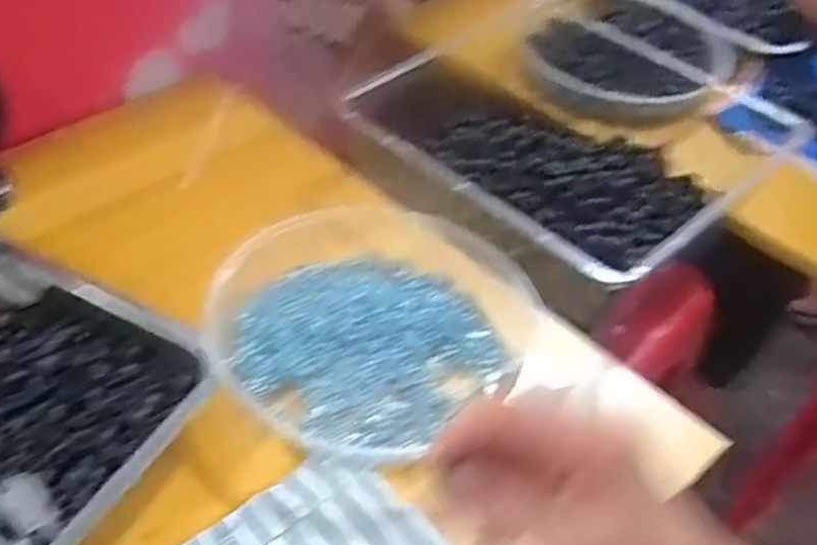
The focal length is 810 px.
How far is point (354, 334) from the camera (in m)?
0.57
